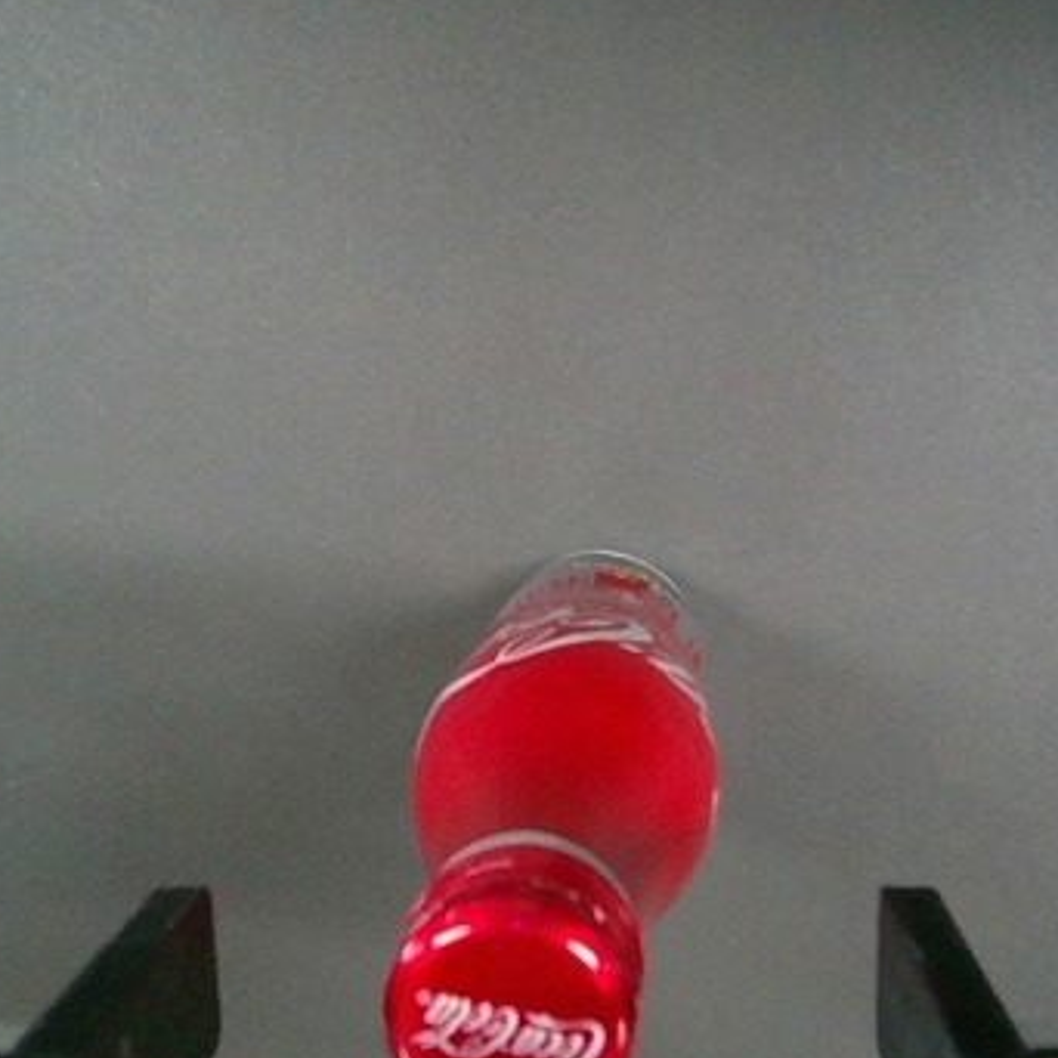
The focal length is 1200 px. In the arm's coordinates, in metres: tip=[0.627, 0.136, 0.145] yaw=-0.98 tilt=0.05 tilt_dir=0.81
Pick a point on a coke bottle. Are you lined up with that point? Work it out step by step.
Coke bottle: at (549, 827)
Going straight down, the gripper lands at: (533, 915)
Error right in the picture ~ 0.001 m
Error up in the picture ~ 0.011 m
Picture right, in the arm's axes = (cos(yaw), sin(yaw)) = (cos(-0.98), sin(-0.98)) = (0.557, -0.830)
Picture up, in the arm's axes = (-sin(yaw), cos(yaw)) = (0.830, 0.557)
Move = error right * picture right + error up * picture up = 0.001 * (0.557, -0.830) + 0.011 * (0.830, 0.557) = (0.010, 0.005) m
New position = tip + move = (0.627, 0.136) + (0.010, 0.005) = (0.637, 0.141) m
Length of the move = sqrt(0.010**2 + 0.005**2) = 0.011 m
Lined up (within 0.02 m)? 0.011 < 0.02, so yes
